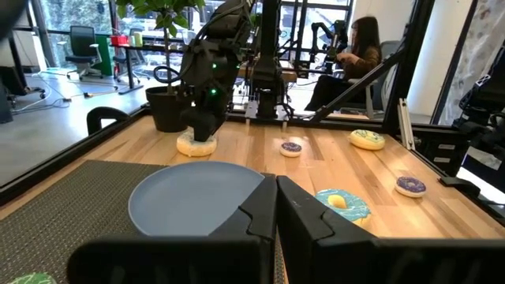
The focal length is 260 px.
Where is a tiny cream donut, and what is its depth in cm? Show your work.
Location: (193, 148)
Edges: (178, 139), (215, 150)
Size in the image = sqrt((215 - 178)**2 + (150 - 139)**2) = 39 px
Physical size ~ 8.3 cm
Distance from the camera = focal length * physical size / size in the image = 260 * 8.3 / 39 = 55.3 cm
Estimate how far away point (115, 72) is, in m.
4.29
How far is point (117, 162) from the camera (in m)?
0.48
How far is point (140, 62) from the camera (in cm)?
432.6
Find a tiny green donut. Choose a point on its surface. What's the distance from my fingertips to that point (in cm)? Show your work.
Where the fingertips would meet: pixel (278, 189), depth ~ 11.0 cm
Tiny green donut: pixel (357, 213), depth ~ 33.9 cm
Forward = object depth - fingertip depth = 33.9 - 11.0 = 22.9 cm
Right of the fingertips ~ 12.6 cm
Down from the fingertips ~ 7.2 cm
Total distance = sqrt(forward**2 + right**2 + down**2) = sqrt(22.9**2 + 12.6**2 + 7.2**2) = 27.1 cm
